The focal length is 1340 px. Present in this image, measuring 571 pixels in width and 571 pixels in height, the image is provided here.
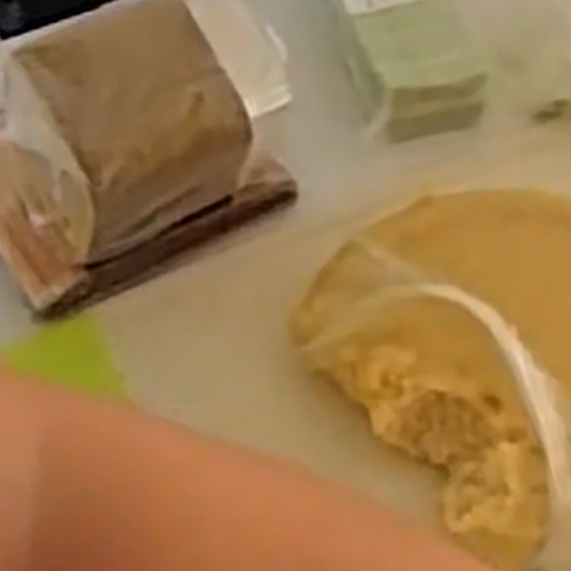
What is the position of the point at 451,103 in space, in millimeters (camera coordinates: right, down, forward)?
(75, -82, 634)

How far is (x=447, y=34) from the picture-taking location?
63.0 cm

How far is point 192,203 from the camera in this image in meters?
0.58

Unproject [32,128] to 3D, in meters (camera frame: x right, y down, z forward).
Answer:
(-0.097, -0.060, 0.515)

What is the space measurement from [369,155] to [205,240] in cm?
8.7

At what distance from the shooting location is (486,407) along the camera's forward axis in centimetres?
53.0

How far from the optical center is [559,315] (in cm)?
55.7

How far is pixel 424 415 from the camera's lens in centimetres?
53.6

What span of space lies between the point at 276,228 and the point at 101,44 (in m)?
0.12

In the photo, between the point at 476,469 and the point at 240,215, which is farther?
the point at 240,215

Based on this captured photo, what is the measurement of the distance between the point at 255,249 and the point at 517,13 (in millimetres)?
172

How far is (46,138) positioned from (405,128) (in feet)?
0.64

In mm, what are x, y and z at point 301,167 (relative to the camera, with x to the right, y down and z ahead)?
(7, -53, 624)

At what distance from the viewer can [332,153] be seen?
0.63m

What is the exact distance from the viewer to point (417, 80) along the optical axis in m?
0.62

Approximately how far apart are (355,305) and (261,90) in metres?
0.10

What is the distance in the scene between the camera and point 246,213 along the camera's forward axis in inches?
24.17

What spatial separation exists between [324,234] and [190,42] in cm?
12.0

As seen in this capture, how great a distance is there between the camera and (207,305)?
2.003 ft

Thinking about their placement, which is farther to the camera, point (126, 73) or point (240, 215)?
point (240, 215)
